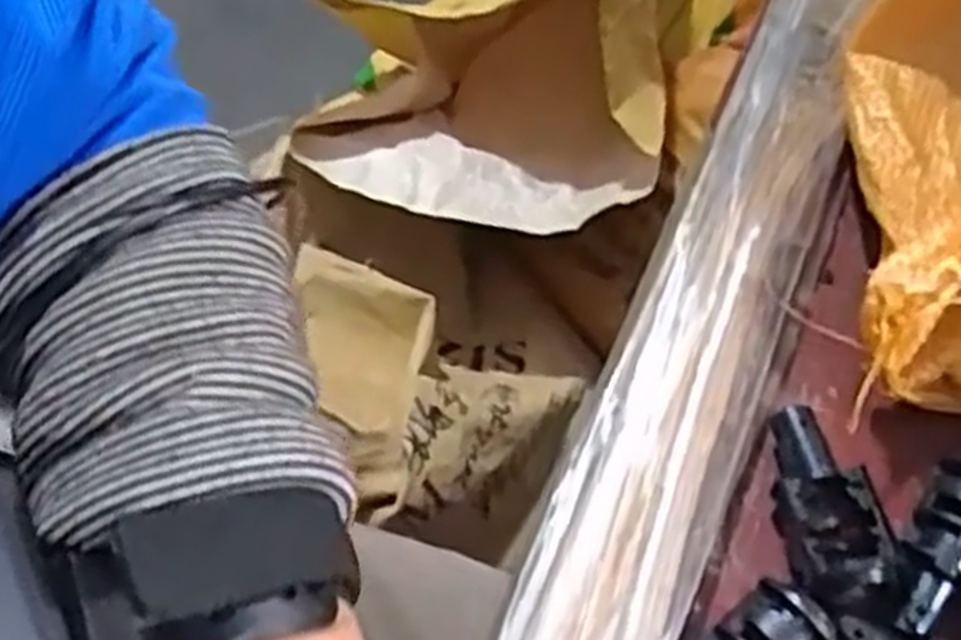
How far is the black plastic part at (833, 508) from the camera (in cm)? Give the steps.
Opposite edges: (792, 405), (858, 609)
Actual size ~ 6.0 cm
Apparent size = sqrt((858 - 792)**2 + (609 - 405)**2) = 214 px
Focal length ~ 1100 px
Depth = focal length * actual size / apparent size = 1100 * 6.0 / 214 = 30.8 cm
